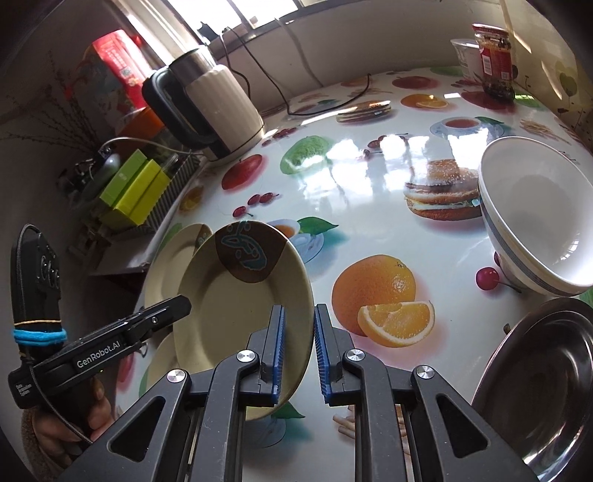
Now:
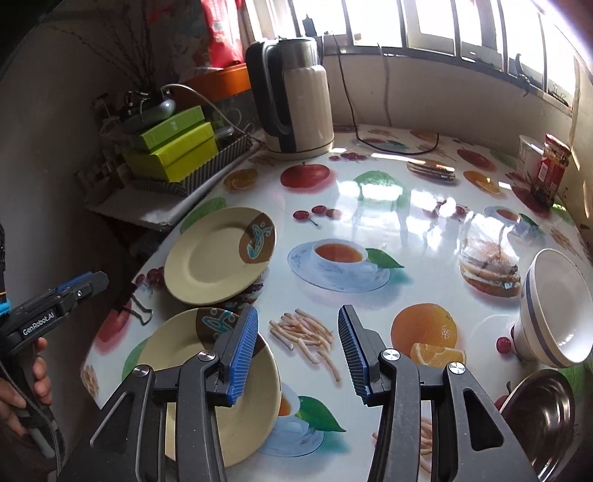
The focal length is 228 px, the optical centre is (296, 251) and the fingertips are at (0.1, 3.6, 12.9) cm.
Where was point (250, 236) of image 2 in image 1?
[198, 249]
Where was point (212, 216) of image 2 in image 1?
[169, 244]
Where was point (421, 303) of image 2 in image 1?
[363, 258]
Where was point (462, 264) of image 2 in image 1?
[409, 198]
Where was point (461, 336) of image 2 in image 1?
[422, 283]
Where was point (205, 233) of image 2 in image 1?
[166, 261]
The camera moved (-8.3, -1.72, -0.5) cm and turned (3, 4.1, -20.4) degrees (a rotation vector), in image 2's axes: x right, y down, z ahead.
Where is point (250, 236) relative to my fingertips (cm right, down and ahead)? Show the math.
In image 1: (198, 249)
Lens distortion: too large to triangulate
Estimated depth ≈ 27.3 cm
Right of the camera = (x - centre x) · depth / focal length = (250 - 296) · 27.3 / 228 = -5.5 cm
Down from the camera = (y - centre y) · depth / focal length = (236 - 251) · 27.3 / 228 = -1.8 cm
From the fingertips = (right, down, depth) - fingertips = (-5.5, -1.8, 27.3) - (0.1, 3.6, 12.9) = (-5.6, -5.4, 14.4) cm
Between the fingers? no
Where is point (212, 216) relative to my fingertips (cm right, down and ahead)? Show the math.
In image 1: (169, 244)
Lens distortion: too large to triangulate
Estimated depth ≈ 30.4 cm
Right of the camera ≈ -11.9 cm
Down from the camera ≈ -4.9 cm
From the fingertips = (right, down, depth) - fingertips = (-11.9, -4.9, 30.4) - (0.1, 3.6, 12.9) = (-12.0, -8.5, 17.5) cm
Between the fingers? no
